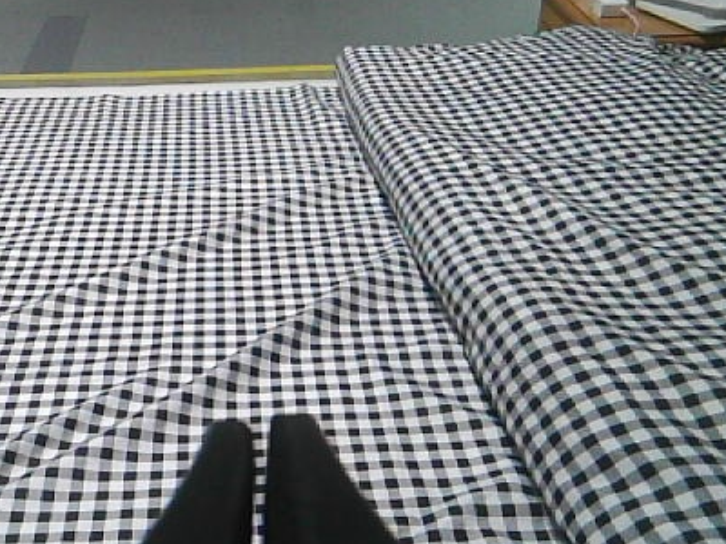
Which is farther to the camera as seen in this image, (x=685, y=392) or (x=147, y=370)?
(x=147, y=370)

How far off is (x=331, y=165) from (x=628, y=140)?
376 millimetres

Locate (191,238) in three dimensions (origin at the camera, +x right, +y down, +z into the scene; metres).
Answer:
(-0.201, -0.039, 1.039)

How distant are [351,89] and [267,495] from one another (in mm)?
1265

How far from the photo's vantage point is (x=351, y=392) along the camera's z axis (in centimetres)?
81.7

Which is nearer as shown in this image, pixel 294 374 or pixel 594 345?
pixel 594 345

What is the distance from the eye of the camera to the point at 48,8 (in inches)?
147.42

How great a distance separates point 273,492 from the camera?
0.326 feet

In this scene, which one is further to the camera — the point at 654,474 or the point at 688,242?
the point at 688,242

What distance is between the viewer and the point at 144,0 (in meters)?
3.84

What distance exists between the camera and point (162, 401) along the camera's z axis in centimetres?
77.9

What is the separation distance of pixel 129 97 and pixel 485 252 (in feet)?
2.56

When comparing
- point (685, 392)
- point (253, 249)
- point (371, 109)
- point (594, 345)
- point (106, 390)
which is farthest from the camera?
point (371, 109)

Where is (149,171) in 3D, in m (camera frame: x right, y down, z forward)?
(-0.291, -0.138, 1.199)

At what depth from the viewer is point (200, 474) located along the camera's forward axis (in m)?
0.10

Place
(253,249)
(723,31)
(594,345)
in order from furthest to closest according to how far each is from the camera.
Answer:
(723,31), (253,249), (594,345)

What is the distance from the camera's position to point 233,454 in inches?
4.17

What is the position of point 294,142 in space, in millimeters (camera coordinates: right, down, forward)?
(-99, -189, 1297)

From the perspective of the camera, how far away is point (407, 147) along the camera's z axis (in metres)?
1.11

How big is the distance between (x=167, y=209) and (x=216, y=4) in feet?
9.70

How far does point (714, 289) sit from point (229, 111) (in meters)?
0.82

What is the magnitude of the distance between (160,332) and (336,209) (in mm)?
315

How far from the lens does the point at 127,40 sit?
11.145ft
